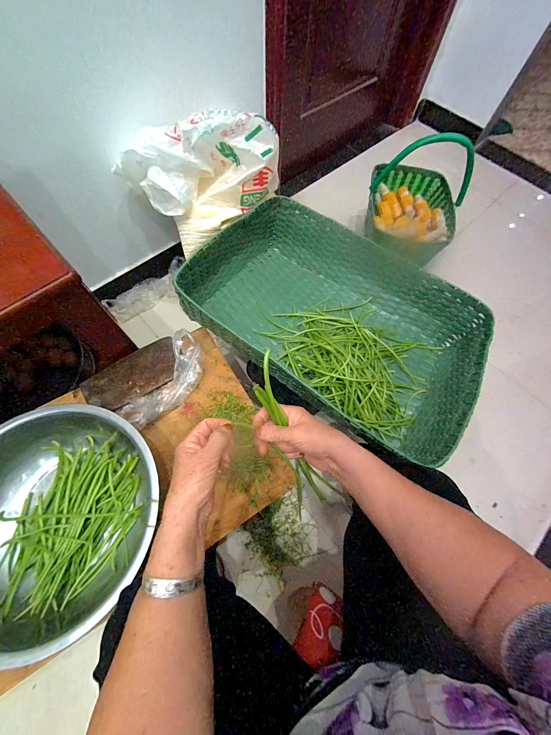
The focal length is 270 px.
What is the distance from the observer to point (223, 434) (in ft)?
1.039

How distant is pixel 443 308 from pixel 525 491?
1.844ft

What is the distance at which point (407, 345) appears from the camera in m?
0.733

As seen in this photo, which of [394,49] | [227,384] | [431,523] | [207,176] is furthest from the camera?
[394,49]

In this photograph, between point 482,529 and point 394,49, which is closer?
point 482,529

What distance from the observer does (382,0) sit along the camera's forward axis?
0.939 meters

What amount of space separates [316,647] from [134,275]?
1.036 metres

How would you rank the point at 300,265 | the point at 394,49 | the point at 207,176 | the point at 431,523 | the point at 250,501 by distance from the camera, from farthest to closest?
1. the point at 394,49
2. the point at 300,265
3. the point at 207,176
4. the point at 250,501
5. the point at 431,523

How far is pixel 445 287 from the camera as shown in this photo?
2.168 feet

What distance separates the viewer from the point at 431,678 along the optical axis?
9.78 inches

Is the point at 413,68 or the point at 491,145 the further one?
the point at 491,145

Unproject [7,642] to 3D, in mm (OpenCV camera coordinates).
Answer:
(-376, 386, 383)

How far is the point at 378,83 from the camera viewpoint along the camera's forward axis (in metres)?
1.145

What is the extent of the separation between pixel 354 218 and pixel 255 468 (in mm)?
1104

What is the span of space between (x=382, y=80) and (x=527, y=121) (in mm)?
984

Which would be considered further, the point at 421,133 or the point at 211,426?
the point at 421,133

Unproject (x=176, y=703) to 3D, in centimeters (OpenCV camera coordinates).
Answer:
(-8.3, 28.1, 22.8)

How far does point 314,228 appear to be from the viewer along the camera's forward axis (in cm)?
75.3

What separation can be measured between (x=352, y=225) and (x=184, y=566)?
1274mm

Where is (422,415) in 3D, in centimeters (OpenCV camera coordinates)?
(33.4, 10.8, 61.9)

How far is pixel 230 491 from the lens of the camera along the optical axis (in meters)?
0.512

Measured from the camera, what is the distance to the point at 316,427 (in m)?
0.335

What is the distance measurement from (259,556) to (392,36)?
183.3cm
